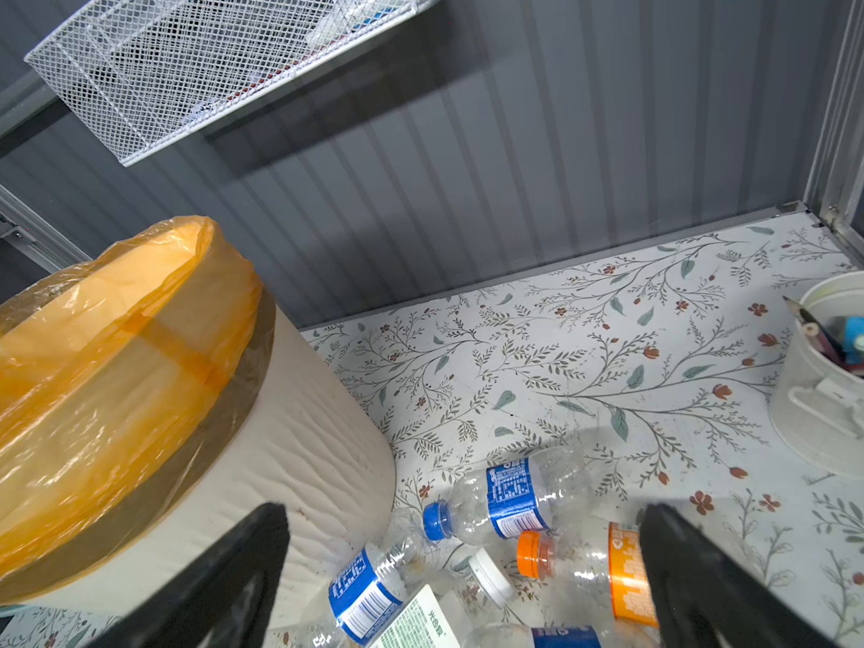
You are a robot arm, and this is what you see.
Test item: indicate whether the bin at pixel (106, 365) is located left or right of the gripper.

Left.

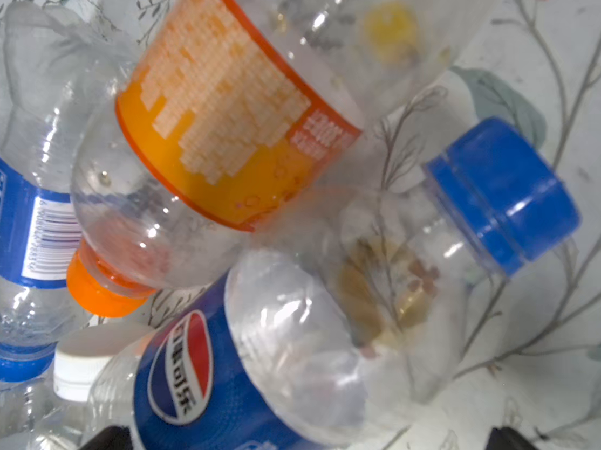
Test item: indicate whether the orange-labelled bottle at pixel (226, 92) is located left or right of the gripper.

Left.

